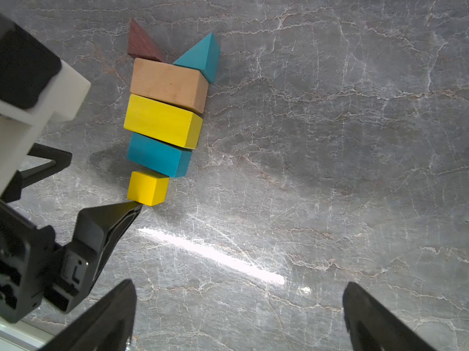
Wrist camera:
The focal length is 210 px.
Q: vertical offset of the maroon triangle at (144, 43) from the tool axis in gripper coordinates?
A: It's 106 mm up.
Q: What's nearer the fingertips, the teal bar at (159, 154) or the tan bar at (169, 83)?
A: The teal bar is nearer.
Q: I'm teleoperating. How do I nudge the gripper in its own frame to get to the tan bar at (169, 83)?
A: In the gripper frame, the offset from the fingertips to the tan bar at (169, 83) is 60 mm to the left, 76 mm up and 130 mm forward.
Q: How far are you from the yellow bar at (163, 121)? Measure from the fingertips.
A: 144 mm, roughly.
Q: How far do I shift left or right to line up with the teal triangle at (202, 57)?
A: I'd say 31 mm to the left.
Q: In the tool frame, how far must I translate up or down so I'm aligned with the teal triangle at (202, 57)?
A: Shift 95 mm up.
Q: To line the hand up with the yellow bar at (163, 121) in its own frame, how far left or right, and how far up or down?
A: Move the gripper 66 mm to the left and 48 mm up.
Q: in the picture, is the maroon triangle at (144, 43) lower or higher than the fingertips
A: In the picture, the maroon triangle at (144, 43) appears higher than the fingertips.
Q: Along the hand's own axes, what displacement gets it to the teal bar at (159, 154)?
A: The hand-frame displacement from the fingertips to the teal bar at (159, 154) is 72 mm to the left, 22 mm up and 111 mm forward.
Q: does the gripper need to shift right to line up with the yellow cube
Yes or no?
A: no
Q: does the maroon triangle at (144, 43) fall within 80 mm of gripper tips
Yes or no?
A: no
